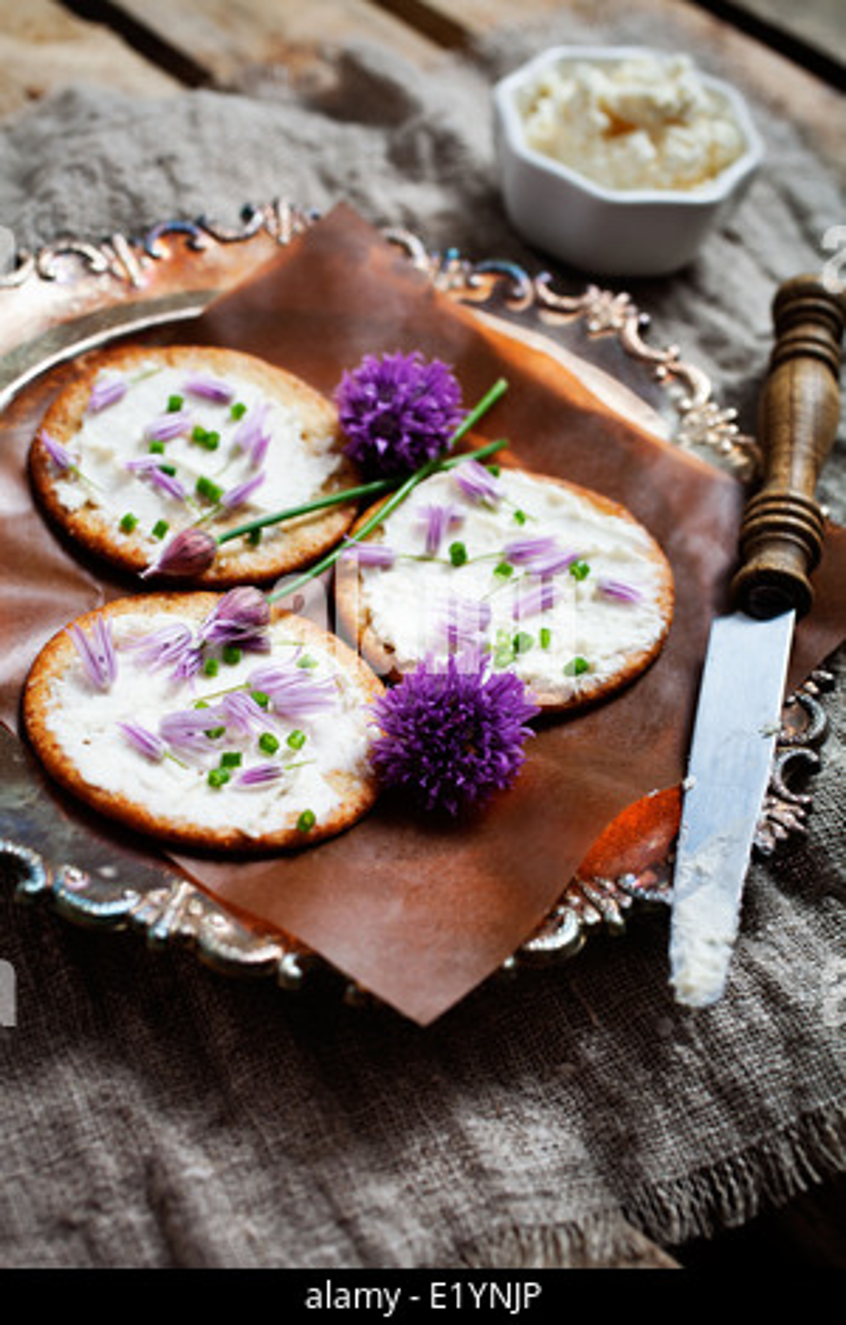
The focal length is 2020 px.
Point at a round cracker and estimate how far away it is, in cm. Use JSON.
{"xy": [176, 824], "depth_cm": 37.4}
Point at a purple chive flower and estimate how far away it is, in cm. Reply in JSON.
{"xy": [452, 734], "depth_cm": 38.0}
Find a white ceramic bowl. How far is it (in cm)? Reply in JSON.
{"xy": [596, 207], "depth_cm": 50.1}
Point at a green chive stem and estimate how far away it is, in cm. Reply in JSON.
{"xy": [399, 494], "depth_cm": 43.2}
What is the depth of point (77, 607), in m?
0.41
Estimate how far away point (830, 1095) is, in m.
0.38
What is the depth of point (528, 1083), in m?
0.38
